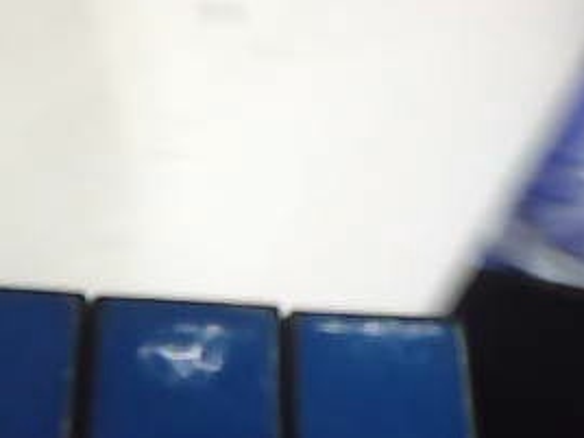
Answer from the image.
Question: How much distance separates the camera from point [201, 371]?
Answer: approx. 90 millimeters

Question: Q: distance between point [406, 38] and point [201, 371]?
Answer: approx. 224 millimeters

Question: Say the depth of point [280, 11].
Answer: approx. 229 millimeters

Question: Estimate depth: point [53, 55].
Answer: approx. 164 millimeters

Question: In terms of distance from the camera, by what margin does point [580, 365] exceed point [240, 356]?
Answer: approx. 723 millimeters

